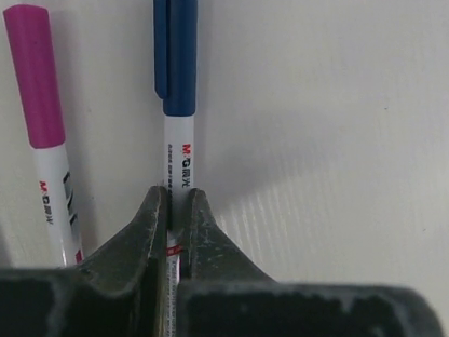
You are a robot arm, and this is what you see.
When shrinking the frame from the left edge only, which survives the crop longest, the blue cap at 175,3 or the purple cap at 26,22? Answer: The blue cap.
If this image had been mistakenly mirrored left-to-right, on which side of the purple cap at 26,22 would the blue cap at 175,3 appear, left or right? Answer: Left.
